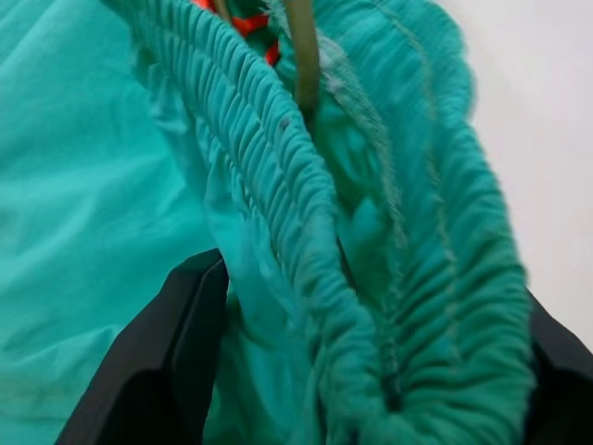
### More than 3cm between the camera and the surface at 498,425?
yep

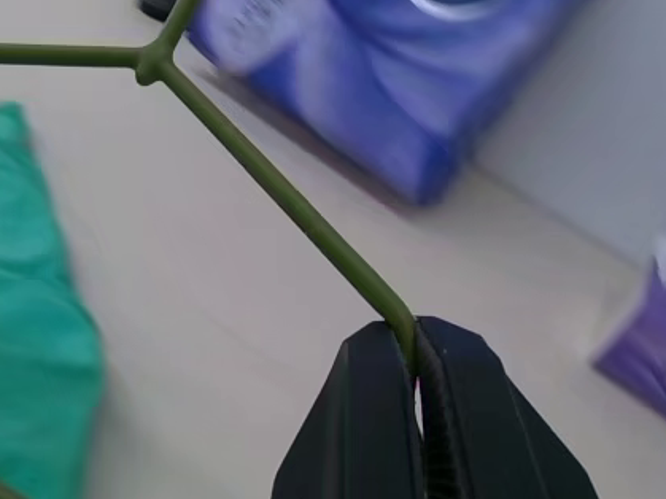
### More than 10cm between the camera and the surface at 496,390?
nope

